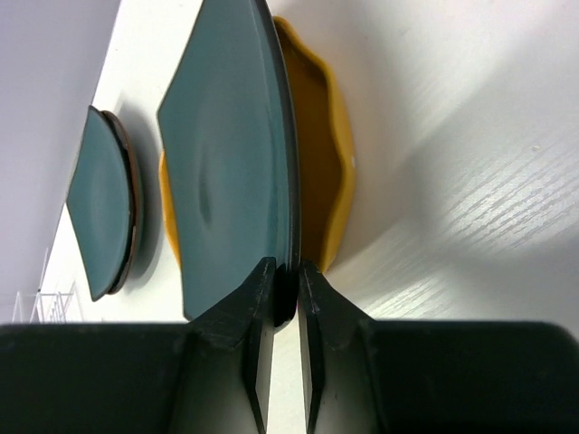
The real-world distance between the spot at column 347, row 210 and the spot at column 223, row 320 is approximately 11.3 cm.
The spot at column 254, row 47 is at a depth of 16.5 cm.
The spot at column 223, row 320 appears at a camera distance of 8.1 cm.
Behind the spot at column 458, row 168, at a greater camera distance, sits the spot at column 347, row 210, by 3.3 cm.
The 3D distance between the spot at column 254, row 47 and the spot at column 479, row 193 comes to 11.8 cm.
